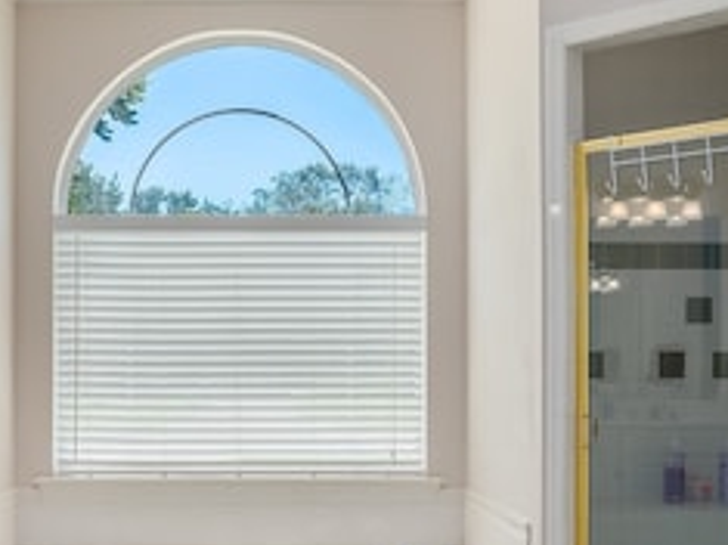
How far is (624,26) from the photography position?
3067 mm

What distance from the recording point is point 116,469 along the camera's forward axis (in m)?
4.15

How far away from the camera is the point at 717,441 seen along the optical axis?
3040 mm

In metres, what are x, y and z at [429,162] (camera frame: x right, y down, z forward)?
(0.25, -0.43, 4.35)

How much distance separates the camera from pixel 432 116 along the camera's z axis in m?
4.37

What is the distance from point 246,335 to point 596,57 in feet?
5.71

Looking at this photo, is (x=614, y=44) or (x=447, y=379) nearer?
(x=614, y=44)

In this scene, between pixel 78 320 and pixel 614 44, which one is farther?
pixel 78 320

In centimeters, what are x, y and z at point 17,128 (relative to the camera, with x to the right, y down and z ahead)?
(-140, -58, 421)

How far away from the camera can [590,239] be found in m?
3.17

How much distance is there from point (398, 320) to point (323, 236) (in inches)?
17.9

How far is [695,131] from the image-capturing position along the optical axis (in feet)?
10.0

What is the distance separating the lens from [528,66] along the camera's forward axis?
3.37 meters

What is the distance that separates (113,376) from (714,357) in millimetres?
2296

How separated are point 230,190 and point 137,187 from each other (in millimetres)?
380

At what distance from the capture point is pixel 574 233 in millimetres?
3167

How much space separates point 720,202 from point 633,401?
60 centimetres

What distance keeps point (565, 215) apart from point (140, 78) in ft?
6.62

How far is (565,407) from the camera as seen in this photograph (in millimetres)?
3106

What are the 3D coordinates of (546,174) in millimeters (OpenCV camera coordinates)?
(525, -278, 3194)

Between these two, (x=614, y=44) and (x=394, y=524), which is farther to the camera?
(x=394, y=524)
